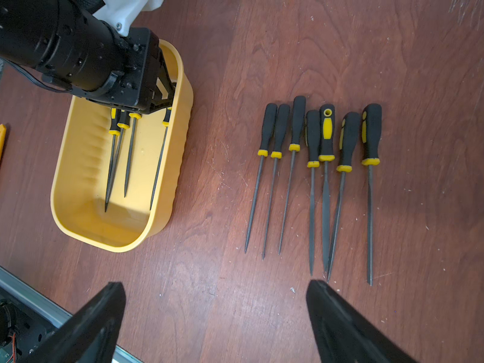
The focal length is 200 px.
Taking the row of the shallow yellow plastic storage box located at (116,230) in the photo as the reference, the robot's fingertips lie below it.
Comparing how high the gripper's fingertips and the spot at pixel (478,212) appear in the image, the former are lower.
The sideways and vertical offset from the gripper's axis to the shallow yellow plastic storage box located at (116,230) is 14 centimeters left and 10 centimeters down.
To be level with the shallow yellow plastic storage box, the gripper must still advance 16 centimeters.
